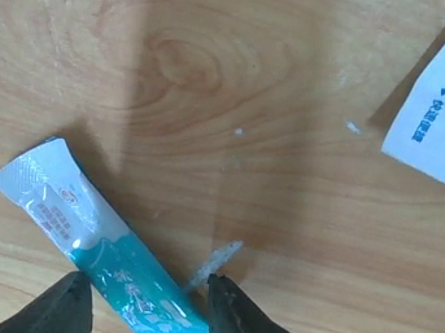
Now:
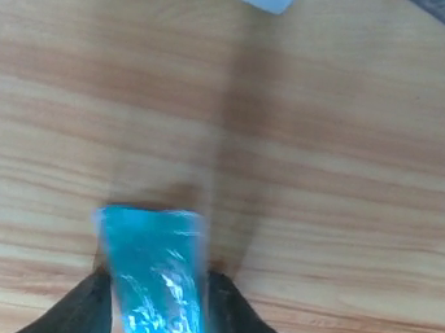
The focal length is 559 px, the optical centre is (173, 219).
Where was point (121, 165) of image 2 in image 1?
[383, 331]
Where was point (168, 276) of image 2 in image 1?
out of view
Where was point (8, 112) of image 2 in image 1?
[303, 288]
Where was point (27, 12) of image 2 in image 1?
[343, 222]
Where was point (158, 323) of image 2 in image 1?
out of view
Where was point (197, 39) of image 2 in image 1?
out of view
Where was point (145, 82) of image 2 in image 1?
[421, 272]
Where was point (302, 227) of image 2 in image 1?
out of view
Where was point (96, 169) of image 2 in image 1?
out of view
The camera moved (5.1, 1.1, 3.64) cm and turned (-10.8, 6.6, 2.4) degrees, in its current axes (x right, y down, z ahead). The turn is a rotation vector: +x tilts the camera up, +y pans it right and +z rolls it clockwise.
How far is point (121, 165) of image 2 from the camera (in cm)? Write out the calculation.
In image 1: (383, 331)
Lens distortion: small
Corrected for the turn = (383, 331) rotated by (10.8, -6.6, -2.4) degrees = (311, 215)
Disparity in x = 311 − 121 = 190 px
Pixels from centre = 311 − 173 = 138 px
Depth = (focal length × move right − pixels from centre × move ahead) ÷ disparity = (559 × 5.1 − 138 × 3.64) ÷ 190 = (2850.9 − 502.32) ÷ 190 = 2348.58 ÷ 190 = 12.4 cm
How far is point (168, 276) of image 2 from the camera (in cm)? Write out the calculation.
In image 1: out of view, so can't triangulate
Depth ≈ 13.9 cm
